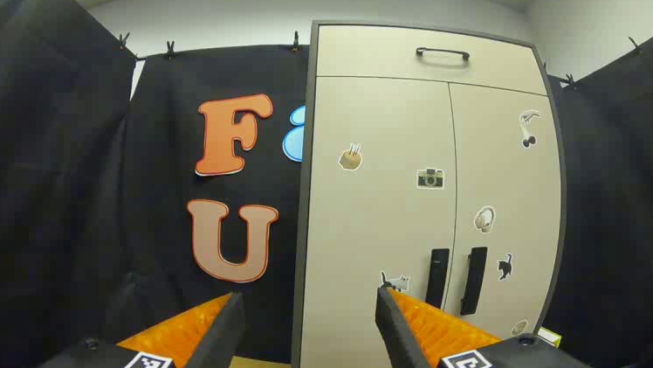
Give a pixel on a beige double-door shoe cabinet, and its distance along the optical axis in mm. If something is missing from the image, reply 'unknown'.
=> (422, 215), 457 millimeters
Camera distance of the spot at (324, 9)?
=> 1733 millimeters.
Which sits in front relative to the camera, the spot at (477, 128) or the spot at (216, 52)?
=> The spot at (477, 128).
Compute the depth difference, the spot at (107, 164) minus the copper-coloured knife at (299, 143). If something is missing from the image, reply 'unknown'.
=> unknown
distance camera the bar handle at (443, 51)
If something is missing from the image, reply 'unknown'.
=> 488 millimeters.
